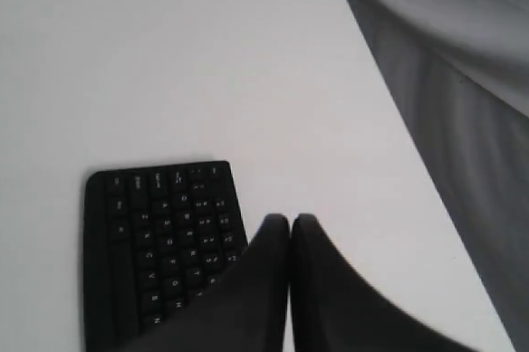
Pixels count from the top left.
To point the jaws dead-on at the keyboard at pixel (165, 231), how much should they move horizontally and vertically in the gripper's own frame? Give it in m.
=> left: 0.110; down: 0.148
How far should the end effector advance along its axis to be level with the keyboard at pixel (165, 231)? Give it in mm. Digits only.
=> 264
